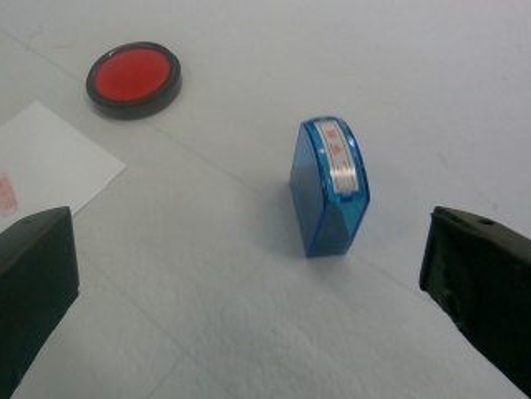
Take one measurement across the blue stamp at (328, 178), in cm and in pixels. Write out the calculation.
True size ≈ 7.0 cm
Opposite edges: (320, 117), (339, 255)
Size in the image = √((339 − 320)² + (255 − 117)²) = 139 px
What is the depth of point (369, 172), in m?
0.213
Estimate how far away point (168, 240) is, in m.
0.203
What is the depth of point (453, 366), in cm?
15.8
